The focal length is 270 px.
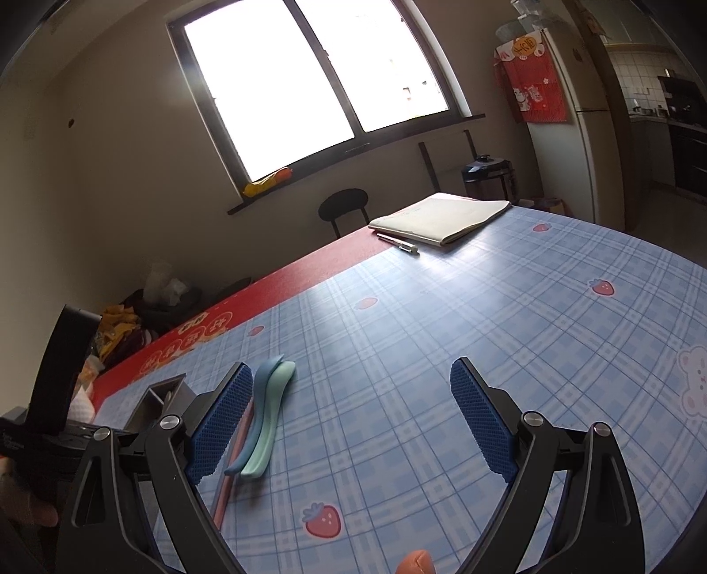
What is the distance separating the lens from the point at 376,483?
0.140 m

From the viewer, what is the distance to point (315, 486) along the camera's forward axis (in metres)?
0.152

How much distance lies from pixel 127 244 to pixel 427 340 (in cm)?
153.9

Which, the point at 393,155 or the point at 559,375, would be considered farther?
the point at 393,155

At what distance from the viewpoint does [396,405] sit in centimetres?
18.9

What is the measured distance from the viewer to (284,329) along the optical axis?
368 millimetres

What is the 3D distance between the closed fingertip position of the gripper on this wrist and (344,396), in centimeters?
10.3

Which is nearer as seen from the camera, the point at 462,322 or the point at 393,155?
the point at 462,322

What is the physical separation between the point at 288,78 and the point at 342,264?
4.393 feet

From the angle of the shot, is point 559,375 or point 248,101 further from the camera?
point 248,101

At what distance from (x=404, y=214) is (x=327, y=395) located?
0.458m

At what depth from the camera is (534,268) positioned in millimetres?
246

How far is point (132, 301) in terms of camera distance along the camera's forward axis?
0.981m

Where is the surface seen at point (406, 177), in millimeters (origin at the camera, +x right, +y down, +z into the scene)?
(306, -617, 1334)

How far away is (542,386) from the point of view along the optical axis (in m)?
0.141

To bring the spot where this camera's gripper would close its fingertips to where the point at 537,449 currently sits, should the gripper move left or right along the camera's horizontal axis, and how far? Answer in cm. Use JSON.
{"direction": "right", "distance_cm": 5.0}

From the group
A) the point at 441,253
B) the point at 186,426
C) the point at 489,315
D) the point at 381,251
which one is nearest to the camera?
the point at 186,426

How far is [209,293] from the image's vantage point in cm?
129.6

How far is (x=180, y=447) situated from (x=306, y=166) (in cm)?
133.6

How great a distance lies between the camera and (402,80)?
126.4 cm

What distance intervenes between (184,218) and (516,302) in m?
1.393

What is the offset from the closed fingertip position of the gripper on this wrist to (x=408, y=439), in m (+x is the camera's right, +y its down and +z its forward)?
(0.039, 0.060, 0.031)

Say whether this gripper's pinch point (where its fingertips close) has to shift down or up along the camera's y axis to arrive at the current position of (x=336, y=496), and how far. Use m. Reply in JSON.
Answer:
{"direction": "down", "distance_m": 0.094}

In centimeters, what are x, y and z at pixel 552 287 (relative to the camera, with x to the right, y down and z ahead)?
(19.7, -0.6, 21.0)

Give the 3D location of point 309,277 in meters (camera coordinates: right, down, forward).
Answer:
(-0.073, -0.029, 0.501)

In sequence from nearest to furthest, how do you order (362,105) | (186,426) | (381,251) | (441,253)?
(186,426)
(441,253)
(381,251)
(362,105)

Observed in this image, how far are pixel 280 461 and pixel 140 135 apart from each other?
62.01 inches
